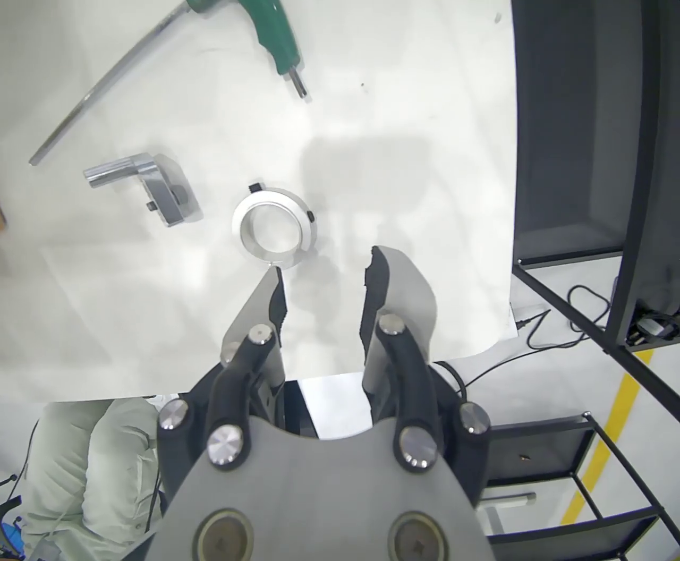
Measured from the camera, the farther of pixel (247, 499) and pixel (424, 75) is pixel (424, 75).
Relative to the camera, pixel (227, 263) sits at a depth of 0.174m.
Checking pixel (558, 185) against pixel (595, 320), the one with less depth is pixel (558, 185).
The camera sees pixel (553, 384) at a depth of 0.900m.
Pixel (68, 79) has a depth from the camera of 0.130m.
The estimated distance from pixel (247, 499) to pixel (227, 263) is 0.146m.
